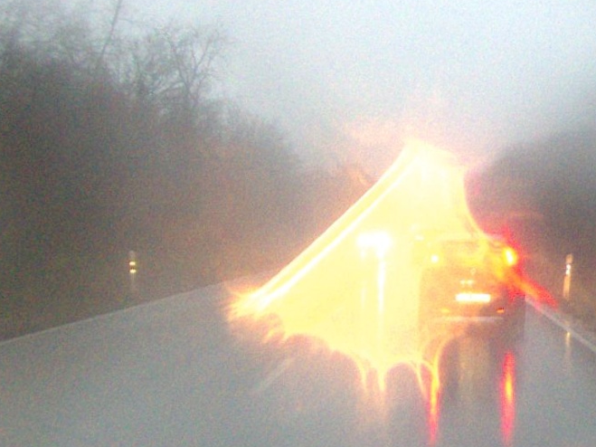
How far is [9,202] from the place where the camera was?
3700 cm

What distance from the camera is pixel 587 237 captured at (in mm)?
31074

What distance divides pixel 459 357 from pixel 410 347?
765 millimetres

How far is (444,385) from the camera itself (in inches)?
853

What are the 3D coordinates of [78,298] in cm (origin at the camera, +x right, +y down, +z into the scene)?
(-516, 168, 3543)

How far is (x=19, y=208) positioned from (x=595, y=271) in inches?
628

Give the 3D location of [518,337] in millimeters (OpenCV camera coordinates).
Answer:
(3270, 1624, 21470)

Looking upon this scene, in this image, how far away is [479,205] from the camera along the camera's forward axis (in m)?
22.0

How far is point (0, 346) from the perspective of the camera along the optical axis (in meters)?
19.2

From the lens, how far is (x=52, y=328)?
22.4 metres

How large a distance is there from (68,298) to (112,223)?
989 cm

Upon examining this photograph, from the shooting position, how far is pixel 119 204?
45.2 m

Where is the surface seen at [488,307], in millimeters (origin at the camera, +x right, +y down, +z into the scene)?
(2848, 1191, 21688)

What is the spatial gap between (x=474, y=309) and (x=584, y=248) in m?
10.0

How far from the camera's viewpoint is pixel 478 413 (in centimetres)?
2171

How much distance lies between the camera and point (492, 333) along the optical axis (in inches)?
852
